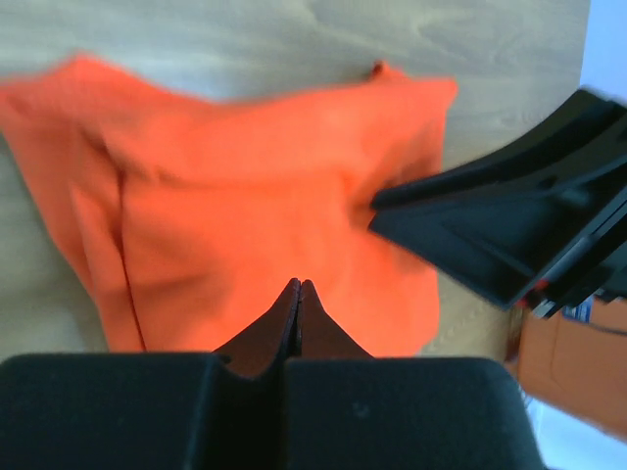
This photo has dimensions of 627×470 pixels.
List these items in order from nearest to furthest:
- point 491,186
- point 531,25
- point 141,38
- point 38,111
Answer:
point 38,111
point 141,38
point 491,186
point 531,25

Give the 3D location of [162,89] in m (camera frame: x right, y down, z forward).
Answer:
(-0.065, -0.063, 0.160)

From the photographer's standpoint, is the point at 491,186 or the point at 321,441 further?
the point at 491,186

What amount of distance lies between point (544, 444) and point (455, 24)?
2.695 ft

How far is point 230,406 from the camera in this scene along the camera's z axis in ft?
0.147

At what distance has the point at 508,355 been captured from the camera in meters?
0.550

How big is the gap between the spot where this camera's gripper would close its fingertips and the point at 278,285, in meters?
0.044

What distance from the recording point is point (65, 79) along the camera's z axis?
0.135 meters

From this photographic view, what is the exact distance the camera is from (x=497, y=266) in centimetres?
19.3

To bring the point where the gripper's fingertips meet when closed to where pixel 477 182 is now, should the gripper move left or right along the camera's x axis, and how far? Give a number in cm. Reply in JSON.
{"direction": "right", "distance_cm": 9.2}

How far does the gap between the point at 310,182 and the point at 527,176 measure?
101 millimetres

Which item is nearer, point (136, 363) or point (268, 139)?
point (136, 363)

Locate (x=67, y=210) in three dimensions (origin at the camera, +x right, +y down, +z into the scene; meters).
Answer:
(-0.091, -0.011, 0.139)

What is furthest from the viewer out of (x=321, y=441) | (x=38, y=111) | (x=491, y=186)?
(x=491, y=186)

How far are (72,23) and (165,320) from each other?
116 mm

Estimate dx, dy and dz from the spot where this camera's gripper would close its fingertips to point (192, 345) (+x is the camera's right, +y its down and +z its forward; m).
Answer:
(-0.045, 0.025, 0.011)

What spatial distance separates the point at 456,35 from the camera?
1.027 ft

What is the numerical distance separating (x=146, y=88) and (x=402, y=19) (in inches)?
7.55

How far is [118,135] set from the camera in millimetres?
132

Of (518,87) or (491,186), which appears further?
(518,87)

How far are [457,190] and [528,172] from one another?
3.6 cm

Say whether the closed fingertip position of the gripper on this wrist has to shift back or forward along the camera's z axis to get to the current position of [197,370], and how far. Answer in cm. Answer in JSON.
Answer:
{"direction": "back", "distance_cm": 11.5}

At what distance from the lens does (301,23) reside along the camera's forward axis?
0.206 metres

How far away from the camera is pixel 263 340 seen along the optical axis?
0.086 meters

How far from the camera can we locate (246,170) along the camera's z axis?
160 millimetres

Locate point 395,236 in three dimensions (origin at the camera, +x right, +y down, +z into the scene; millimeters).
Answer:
(41, -2, 198)

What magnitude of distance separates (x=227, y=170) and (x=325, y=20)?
0.123 m
